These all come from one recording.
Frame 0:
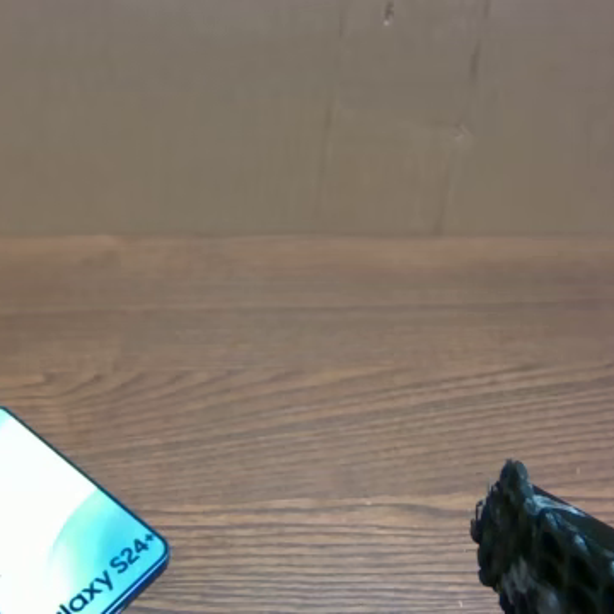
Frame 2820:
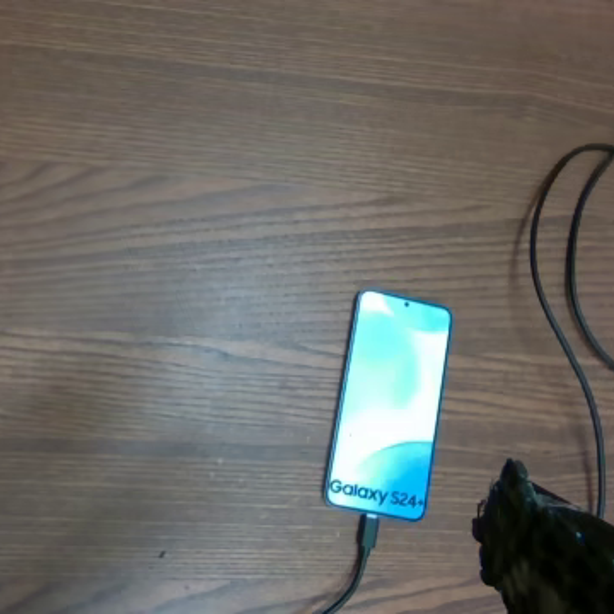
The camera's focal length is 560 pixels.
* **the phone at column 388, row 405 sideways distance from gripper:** 11 centimetres to the right
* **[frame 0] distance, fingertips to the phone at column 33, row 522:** 22 centimetres
